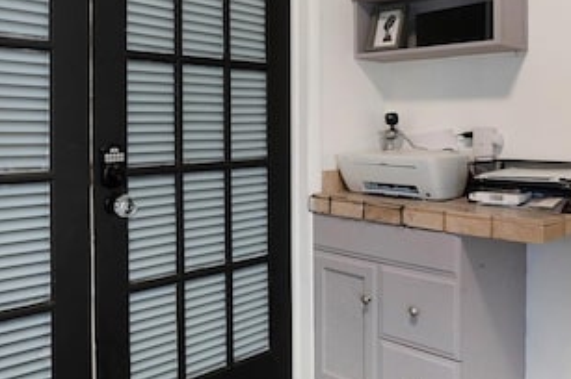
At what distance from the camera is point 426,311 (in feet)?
6.41

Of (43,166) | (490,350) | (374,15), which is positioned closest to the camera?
(43,166)

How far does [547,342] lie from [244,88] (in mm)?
1396

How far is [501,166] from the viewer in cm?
213

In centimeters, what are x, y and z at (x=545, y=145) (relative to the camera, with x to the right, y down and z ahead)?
(92, -16, 212)

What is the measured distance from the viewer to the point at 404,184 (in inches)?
82.8

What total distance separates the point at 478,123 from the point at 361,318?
0.85 m

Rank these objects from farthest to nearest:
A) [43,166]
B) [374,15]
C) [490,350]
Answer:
[374,15]
[490,350]
[43,166]

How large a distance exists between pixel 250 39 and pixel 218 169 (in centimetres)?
48

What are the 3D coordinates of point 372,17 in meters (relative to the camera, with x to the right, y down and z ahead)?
(0.36, -0.71, 2.46)

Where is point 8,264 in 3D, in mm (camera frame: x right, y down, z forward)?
(-716, 190, 1681)

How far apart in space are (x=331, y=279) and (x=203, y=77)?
857mm

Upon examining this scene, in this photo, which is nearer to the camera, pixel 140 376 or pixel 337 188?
pixel 140 376

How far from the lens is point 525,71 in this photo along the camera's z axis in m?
2.14

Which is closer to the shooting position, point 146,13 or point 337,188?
point 146,13

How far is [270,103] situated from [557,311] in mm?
1250

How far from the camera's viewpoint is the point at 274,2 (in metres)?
2.21

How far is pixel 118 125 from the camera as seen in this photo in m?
1.83

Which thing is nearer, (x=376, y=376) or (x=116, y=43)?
(x=116, y=43)

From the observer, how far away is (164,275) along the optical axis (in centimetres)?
200

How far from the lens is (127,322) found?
75.6 inches

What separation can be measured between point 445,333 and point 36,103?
4.47ft

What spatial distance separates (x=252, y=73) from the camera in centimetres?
218
